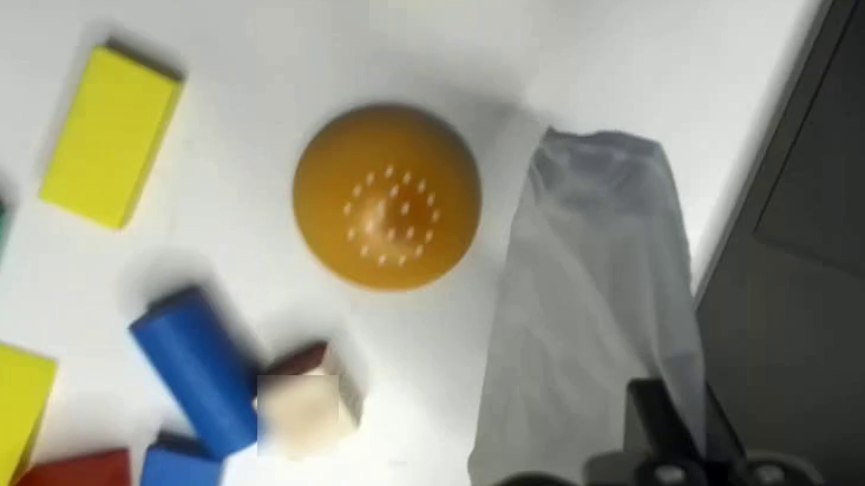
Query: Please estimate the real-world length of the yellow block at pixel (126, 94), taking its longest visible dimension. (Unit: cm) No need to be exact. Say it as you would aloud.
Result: six centimetres
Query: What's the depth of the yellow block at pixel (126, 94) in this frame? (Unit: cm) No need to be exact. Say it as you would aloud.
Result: twenty-nine centimetres
